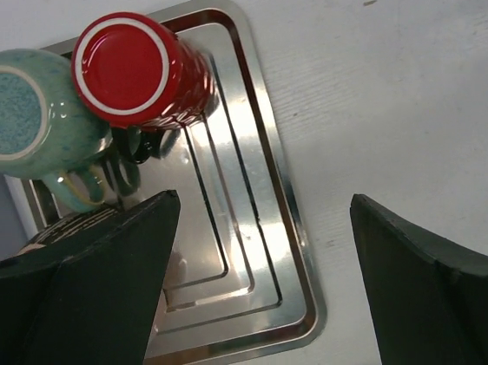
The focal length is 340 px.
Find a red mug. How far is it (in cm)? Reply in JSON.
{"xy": [136, 66], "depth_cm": 24.3}
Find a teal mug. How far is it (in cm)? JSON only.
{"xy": [37, 118], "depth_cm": 25.0}
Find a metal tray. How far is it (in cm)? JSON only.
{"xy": [276, 209], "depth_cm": 33.2}
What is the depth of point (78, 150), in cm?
27.5
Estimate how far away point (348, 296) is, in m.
0.338
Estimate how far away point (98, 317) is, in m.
0.085
